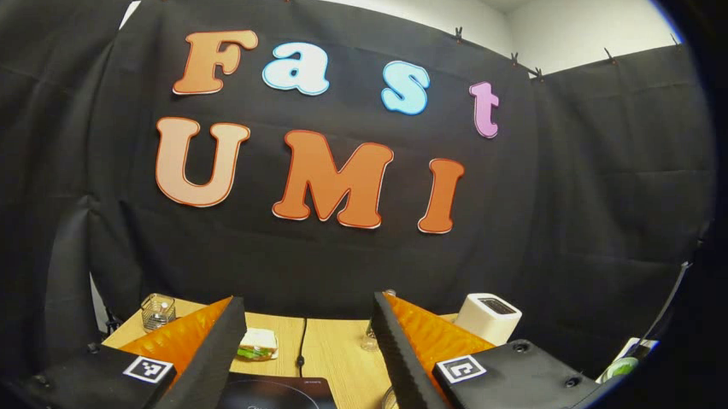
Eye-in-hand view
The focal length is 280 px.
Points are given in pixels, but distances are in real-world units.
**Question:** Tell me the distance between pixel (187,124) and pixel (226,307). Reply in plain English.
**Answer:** Going straight from pixel (187,124) to pixel (226,307) covers 85 cm.

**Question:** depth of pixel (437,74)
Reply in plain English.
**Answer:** In this image, the depth of pixel (437,74) is roughly 98 cm.

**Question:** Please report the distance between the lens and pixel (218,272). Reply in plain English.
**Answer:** Seen from the camera, pixel (218,272) lies at a depth of 81 cm.

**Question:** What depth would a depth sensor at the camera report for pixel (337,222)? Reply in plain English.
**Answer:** Pixel (337,222) has a depth from the camera of 89 cm.

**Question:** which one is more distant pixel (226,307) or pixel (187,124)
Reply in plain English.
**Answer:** Out of pixel (226,307) and pixel (187,124), the one further from the camera is pixel (187,124).

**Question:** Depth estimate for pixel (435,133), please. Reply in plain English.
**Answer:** Pixel (435,133) is at a depth of 98 cm.

